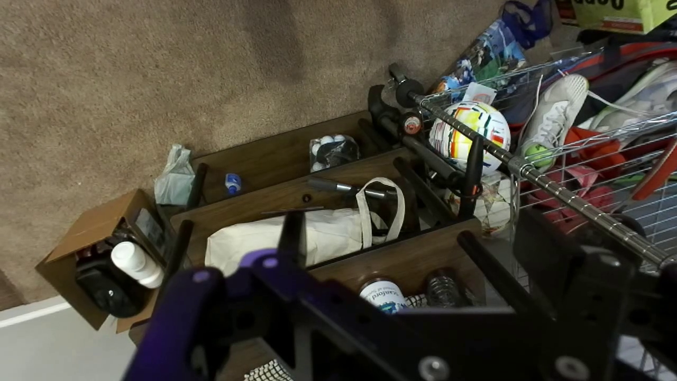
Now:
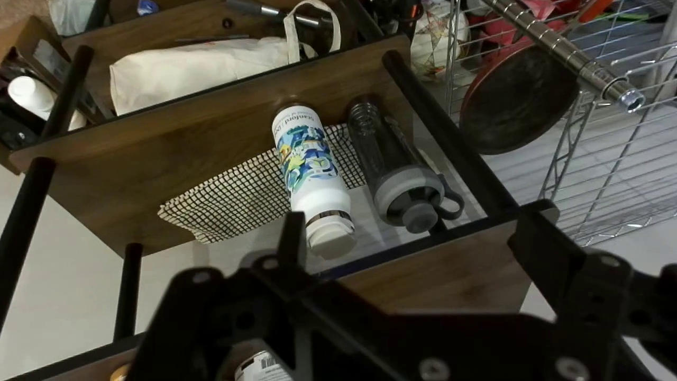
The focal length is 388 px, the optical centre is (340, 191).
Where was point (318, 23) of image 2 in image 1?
[384, 195]
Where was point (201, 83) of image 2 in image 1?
hidden
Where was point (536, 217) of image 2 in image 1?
on the gripper
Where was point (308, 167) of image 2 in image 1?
hidden
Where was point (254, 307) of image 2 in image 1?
on the gripper
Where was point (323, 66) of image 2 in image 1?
[405, 246]
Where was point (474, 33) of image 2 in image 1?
[524, 197]
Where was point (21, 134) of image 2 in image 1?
[110, 292]
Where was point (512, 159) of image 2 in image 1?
hidden
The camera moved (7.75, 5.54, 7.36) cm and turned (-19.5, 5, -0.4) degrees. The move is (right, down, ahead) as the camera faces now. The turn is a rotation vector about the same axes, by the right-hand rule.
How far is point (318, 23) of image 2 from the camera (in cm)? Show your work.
Same point in image 1: (384, 195)
Lens distortion: small
Corrected for the turn = (384, 195) rotated by (19.5, -5, 0.4) degrees = (352, 59)
Parallax in y = 59 - 23 = 36 px
Pixels from centre = 59 - 191 = -132 px
Depth = (focal length * move down - pixels from centre * move ahead) / parallax = (388 * 5.54 - (-132) * 7.36) / 36 = (2149.52 - (-971.52)) / 36 = 3121.04 / 36 = 86.7 cm
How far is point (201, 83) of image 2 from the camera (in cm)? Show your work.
Same point in image 1: hidden, so can't triangulate
Estimated depth ~ 75.0 cm
